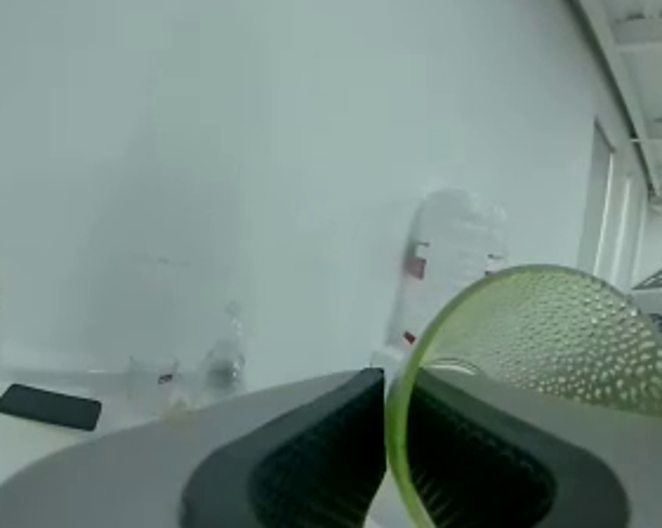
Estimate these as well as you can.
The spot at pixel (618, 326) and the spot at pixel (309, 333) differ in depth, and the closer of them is the spot at pixel (618, 326).
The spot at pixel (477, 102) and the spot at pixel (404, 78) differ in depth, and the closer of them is the spot at pixel (404, 78).
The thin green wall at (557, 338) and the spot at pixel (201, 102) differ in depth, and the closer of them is the thin green wall at (557, 338).
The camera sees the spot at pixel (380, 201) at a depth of 92.2 cm.
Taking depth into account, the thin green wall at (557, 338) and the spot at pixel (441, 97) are 104.6 cm apart.
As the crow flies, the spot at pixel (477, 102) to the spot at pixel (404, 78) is 38.6 cm.
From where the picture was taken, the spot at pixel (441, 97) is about 98.3 cm away.
